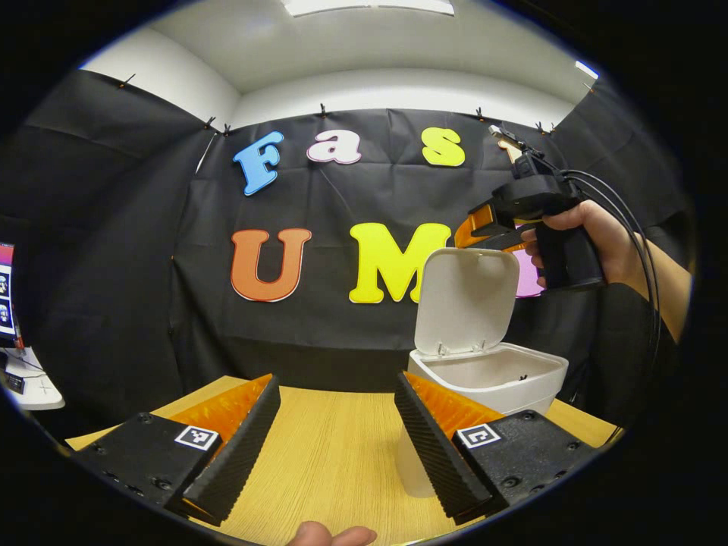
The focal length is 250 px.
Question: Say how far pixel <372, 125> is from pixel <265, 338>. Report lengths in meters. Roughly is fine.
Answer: 1.03 m

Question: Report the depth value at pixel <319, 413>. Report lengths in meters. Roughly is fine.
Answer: 0.51 m

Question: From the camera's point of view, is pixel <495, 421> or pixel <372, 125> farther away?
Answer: Pixel <372, 125>

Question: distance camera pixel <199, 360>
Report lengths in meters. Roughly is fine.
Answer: 0.68 m

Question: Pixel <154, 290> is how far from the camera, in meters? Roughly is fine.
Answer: 0.60 m

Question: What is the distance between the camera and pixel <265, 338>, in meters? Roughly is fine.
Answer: 0.70 m

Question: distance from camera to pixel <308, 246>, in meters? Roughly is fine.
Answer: 0.78 m

